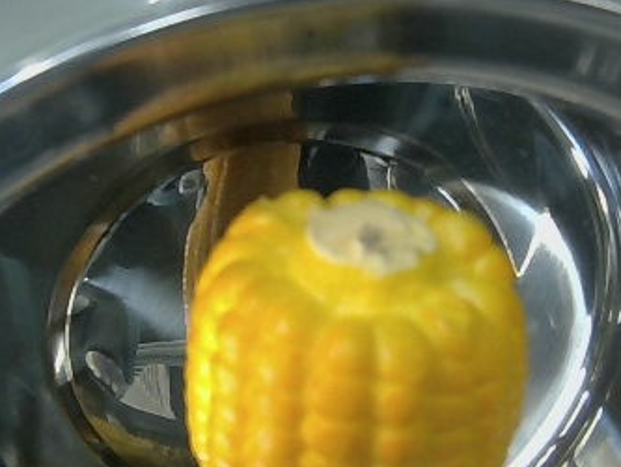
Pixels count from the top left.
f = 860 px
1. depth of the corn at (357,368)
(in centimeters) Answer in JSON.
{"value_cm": 10.8}
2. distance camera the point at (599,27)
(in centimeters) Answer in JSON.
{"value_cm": 12.8}
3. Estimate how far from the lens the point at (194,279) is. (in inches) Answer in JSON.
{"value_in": 9.2}
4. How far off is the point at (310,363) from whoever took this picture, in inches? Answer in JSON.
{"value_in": 4.3}
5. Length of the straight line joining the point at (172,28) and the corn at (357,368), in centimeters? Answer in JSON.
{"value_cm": 5.3}
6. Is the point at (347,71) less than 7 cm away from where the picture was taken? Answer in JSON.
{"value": false}
